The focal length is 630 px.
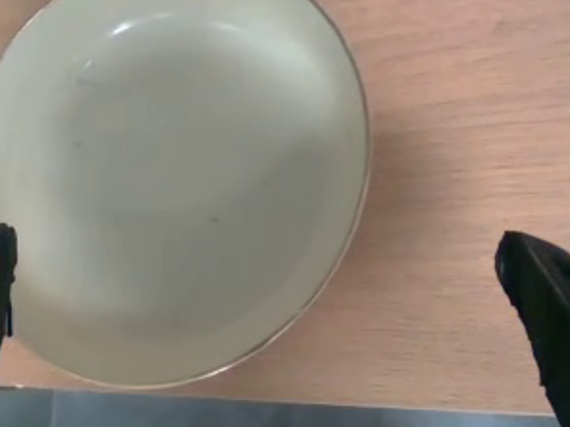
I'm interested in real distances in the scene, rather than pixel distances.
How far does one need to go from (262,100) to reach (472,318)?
4.05 inches

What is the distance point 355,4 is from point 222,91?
56 mm

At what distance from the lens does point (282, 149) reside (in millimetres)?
222

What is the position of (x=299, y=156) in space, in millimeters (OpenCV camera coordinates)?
(4, -19, 220)

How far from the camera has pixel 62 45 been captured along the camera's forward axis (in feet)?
0.797

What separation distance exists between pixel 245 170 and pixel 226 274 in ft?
0.123

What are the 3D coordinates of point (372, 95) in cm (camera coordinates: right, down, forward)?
(2.9, -4.0, 22.1)

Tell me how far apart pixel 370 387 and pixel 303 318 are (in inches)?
1.18

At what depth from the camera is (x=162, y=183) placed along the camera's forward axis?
9.00 inches

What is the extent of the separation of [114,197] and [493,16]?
144mm

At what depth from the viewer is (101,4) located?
238mm

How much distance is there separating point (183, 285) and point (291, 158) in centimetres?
5.7

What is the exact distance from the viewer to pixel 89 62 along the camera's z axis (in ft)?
0.824

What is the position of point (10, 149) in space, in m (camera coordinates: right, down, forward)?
(-0.108, -0.026, 0.239)

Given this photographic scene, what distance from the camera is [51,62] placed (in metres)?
0.243

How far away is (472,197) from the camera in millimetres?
203

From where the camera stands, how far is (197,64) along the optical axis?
240 millimetres

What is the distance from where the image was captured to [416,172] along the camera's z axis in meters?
0.210
